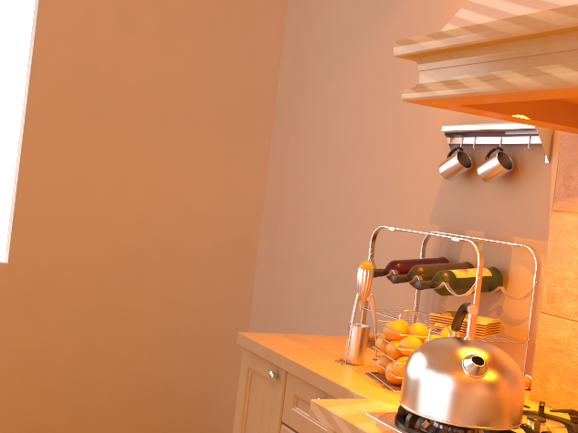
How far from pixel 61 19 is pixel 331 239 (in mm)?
1453

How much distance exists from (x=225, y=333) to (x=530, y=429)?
232 cm

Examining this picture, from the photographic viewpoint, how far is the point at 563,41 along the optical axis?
1.37 metres

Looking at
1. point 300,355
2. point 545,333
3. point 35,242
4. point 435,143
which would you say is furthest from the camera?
point 35,242

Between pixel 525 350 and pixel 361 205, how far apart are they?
0.98m

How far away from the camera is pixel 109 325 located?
11.6ft

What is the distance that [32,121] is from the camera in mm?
3322

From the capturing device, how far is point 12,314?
3.35 meters

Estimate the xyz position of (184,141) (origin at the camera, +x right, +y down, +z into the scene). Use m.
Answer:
(-0.47, -0.34, 3.64)

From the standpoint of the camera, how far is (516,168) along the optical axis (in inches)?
94.0

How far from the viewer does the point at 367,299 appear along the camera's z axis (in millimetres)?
2238

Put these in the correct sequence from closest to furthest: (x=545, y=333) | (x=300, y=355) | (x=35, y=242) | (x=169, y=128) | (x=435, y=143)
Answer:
1. (x=545, y=333)
2. (x=300, y=355)
3. (x=435, y=143)
4. (x=35, y=242)
5. (x=169, y=128)

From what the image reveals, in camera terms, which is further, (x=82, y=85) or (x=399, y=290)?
(x=82, y=85)

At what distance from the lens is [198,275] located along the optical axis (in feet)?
12.2

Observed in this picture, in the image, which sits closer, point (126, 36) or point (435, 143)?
point (435, 143)

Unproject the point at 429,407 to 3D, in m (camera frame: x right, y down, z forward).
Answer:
(0.27, 0.37, 1.58)

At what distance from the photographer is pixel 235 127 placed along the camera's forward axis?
375 cm

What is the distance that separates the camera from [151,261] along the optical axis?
3.61 metres

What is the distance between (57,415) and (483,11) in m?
2.63

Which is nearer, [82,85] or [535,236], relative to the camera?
[535,236]

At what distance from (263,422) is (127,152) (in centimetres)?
158

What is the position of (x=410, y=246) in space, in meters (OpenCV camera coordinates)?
(0.42, 0.10, 2.81)

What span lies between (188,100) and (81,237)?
0.77 m
